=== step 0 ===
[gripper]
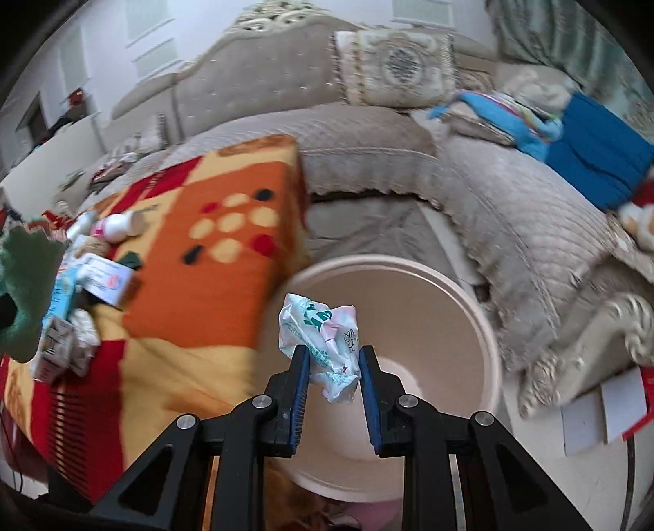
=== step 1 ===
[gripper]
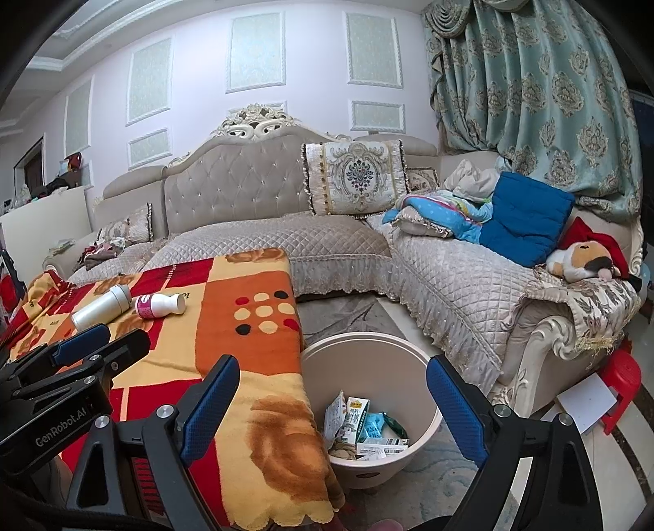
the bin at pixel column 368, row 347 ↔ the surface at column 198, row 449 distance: 43.5 centimeters
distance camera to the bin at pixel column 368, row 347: 47.7 centimeters
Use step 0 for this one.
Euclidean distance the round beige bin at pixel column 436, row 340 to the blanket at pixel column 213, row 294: 27.9 centimeters
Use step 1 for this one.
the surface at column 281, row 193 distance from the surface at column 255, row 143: 45.5 centimeters
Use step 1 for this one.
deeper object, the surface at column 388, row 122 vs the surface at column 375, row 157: the surface at column 388, row 122
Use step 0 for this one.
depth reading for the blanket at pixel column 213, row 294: 20.3 centimeters
